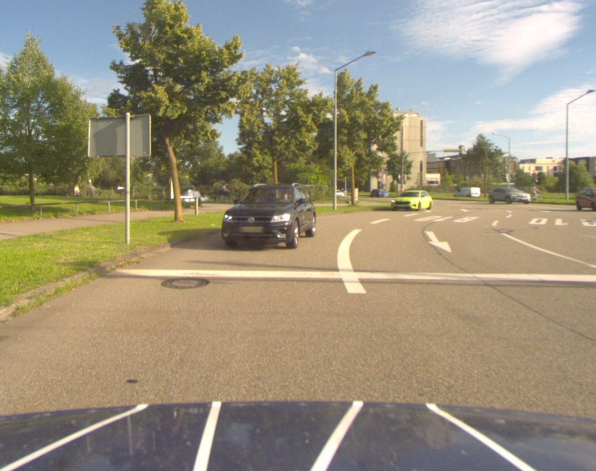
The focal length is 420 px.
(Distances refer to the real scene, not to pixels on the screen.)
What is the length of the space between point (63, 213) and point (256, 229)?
14.2 metres

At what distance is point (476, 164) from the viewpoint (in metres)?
79.1

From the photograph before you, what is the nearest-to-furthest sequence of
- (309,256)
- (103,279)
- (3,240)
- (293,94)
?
(103,279) < (309,256) < (3,240) < (293,94)

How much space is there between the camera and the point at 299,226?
1111 centimetres

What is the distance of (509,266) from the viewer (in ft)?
30.5

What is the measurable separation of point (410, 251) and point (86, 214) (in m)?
15.6

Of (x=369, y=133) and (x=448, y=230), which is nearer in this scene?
(x=448, y=230)

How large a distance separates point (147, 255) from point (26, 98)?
1261cm

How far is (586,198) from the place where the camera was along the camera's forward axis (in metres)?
31.2

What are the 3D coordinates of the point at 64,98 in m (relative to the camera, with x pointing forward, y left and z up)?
(17.34, 10.94, 6.37)

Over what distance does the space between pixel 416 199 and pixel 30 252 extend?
26.1 m

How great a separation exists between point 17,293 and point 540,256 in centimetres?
1072

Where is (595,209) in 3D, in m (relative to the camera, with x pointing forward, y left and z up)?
(30.05, -17.85, 1.86)

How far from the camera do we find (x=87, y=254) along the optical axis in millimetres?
9200

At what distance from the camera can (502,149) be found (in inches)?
2934

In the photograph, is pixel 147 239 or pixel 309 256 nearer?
pixel 309 256

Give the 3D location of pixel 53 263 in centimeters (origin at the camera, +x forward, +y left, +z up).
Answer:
(803, 513, -62)

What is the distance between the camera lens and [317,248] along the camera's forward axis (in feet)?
37.8

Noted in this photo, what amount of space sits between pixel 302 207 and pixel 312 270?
370 centimetres

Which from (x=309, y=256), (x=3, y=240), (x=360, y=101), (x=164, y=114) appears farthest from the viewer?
(x=360, y=101)

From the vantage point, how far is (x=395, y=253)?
10842mm

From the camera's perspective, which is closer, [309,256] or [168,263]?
[168,263]

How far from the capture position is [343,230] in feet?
53.8
